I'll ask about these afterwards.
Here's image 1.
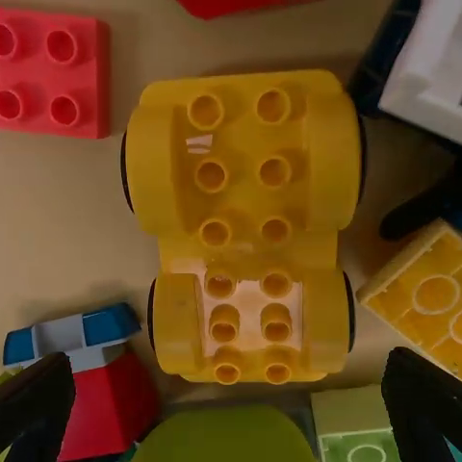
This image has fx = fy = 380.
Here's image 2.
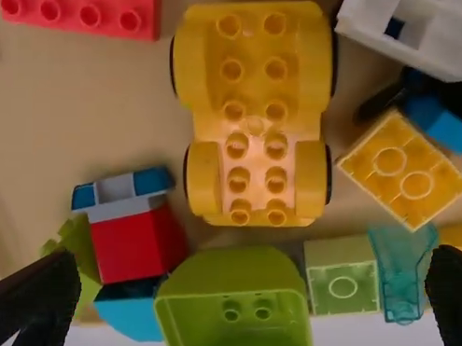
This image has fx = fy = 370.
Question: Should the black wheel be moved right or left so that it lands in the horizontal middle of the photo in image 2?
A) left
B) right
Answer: A) left

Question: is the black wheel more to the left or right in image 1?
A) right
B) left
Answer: B) left

